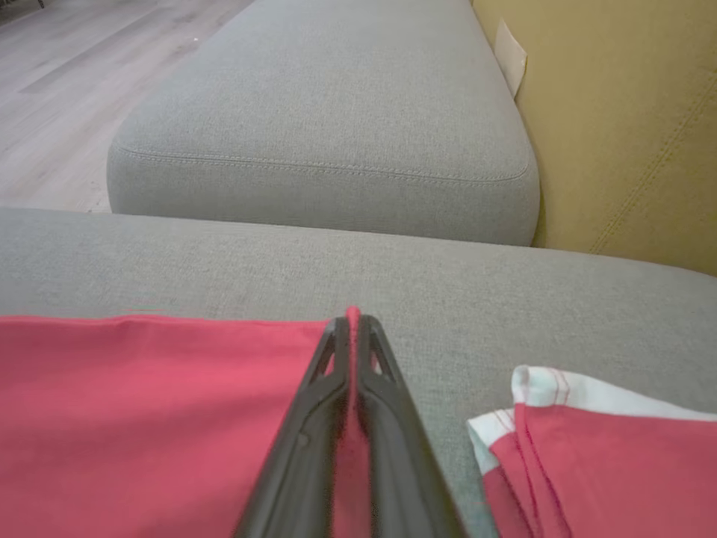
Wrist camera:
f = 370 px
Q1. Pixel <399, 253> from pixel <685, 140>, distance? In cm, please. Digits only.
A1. 26.0

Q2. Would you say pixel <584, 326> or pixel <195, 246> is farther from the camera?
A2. pixel <195, 246>

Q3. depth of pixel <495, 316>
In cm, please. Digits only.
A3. 23.1

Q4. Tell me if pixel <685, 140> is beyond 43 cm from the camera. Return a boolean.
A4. False

